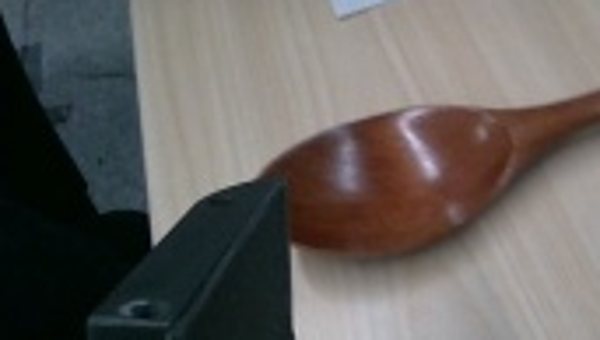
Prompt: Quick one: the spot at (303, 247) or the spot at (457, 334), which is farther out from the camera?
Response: The spot at (303, 247).

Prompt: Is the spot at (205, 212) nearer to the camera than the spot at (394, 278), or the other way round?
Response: The spot at (205, 212).

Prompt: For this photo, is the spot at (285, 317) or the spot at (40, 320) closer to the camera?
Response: The spot at (285, 317).

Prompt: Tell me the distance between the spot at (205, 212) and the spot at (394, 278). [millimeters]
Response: 100 mm.

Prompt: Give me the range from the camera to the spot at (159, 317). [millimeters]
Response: 72 mm.

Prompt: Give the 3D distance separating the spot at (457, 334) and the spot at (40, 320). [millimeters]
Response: 190 mm.

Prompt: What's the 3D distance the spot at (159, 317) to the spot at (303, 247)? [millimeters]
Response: 131 mm.

